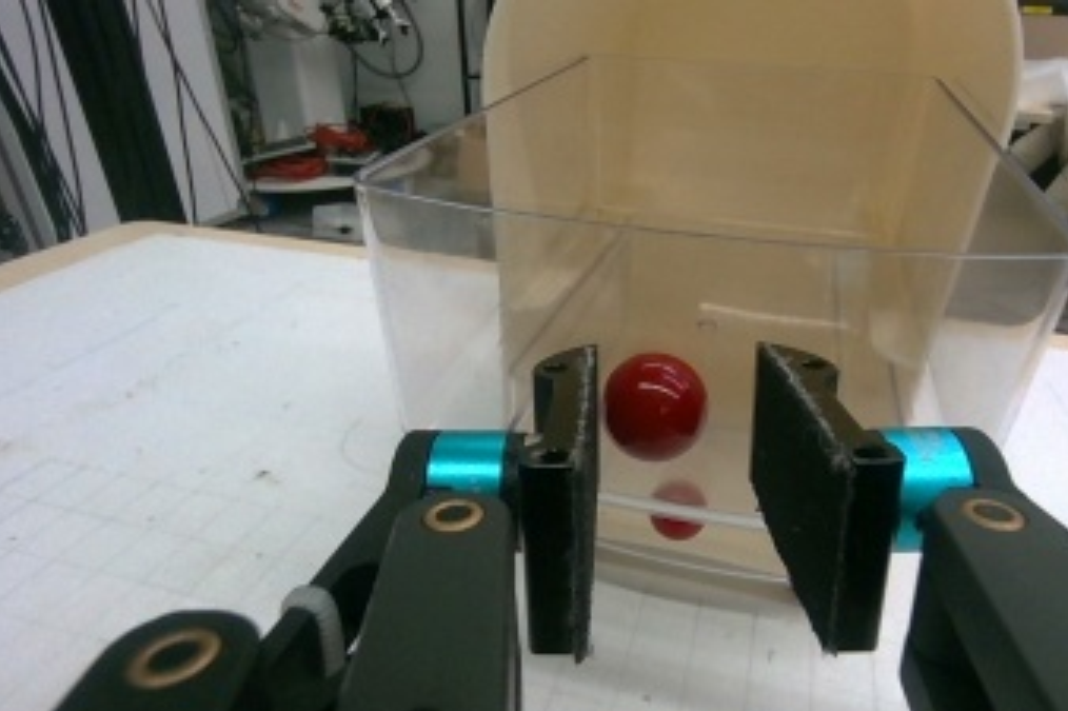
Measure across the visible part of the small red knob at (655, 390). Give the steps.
Real size ≈ 1.9 cm
Edge pixels: (655, 352), (655, 459)
Size in pixels = 459 − 352 = 107 px
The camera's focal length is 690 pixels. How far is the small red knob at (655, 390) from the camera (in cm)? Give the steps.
Distance = focal length × real size ÷ size in pixels = 690 × 1.9 ÷ 107 = 12.3 cm
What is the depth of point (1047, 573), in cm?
6.0
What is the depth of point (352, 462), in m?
0.306
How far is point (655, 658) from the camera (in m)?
0.222
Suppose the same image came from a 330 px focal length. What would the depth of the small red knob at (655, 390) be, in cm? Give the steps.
Distance = focal length × real size ÷ size in pixels = 330 × 1.9 ÷ 107 = 5.9 cm
